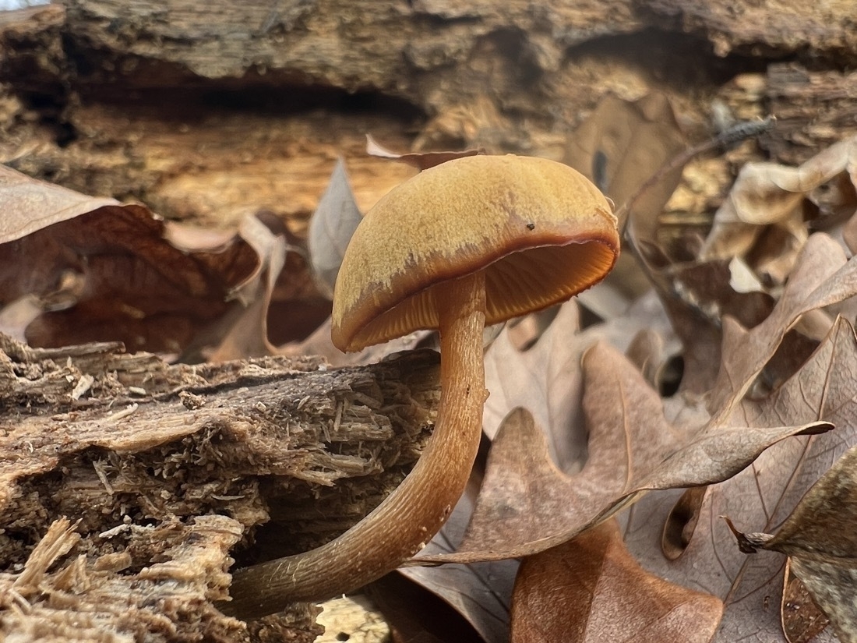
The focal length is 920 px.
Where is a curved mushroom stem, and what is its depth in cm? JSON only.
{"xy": [410, 497], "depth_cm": 11.7}
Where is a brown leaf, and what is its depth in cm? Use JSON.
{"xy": [608, 470], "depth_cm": 13.3}
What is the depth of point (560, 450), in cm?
15.0
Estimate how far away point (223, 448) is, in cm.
11.3
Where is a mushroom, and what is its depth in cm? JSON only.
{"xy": [454, 292], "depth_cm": 12.3}
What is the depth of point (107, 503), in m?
0.109
